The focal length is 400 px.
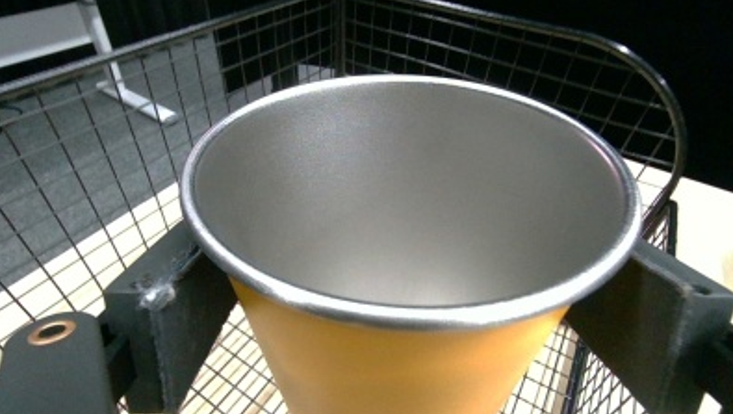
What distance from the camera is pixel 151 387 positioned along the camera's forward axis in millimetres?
66

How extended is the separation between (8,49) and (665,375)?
6.610ft

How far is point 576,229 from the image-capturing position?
0.241 ft

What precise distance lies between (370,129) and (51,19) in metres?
1.949

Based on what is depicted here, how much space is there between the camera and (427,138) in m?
0.099

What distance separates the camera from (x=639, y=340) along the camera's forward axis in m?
0.071

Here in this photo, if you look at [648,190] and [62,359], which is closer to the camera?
[62,359]

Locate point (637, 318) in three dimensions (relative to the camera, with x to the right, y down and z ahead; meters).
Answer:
(0.047, 0.019, 0.071)

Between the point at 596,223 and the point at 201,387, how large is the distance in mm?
219

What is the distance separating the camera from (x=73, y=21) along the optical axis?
152.9 cm

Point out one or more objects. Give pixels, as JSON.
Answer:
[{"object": "cup", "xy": [399, 361]}]

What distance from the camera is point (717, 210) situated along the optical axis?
0.362m

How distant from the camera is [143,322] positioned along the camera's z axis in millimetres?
61

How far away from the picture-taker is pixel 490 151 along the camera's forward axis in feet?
0.301

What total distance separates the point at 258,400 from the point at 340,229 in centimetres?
15.0

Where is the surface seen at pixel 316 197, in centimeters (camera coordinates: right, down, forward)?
(-1.3, -0.2, 10.1)

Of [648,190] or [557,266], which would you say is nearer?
[557,266]

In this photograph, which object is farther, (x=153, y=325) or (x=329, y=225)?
(x=329, y=225)
